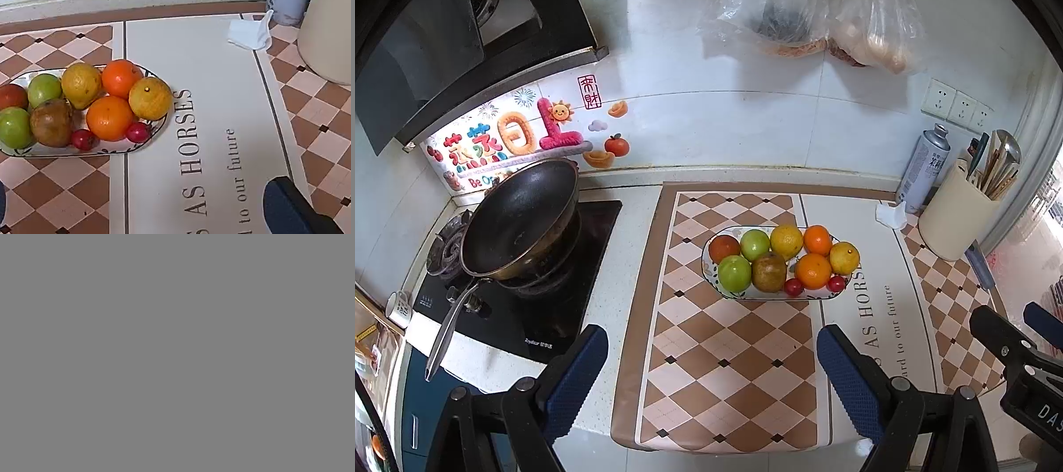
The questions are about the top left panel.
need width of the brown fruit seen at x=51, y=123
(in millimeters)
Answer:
57 millimeters
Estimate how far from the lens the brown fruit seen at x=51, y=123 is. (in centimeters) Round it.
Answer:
43 centimeters
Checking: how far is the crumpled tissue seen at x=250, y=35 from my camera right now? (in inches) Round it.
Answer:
22 inches
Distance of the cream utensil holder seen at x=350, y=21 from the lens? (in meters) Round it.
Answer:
0.40 meters
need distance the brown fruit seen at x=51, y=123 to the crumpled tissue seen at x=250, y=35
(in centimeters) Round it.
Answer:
37 centimeters
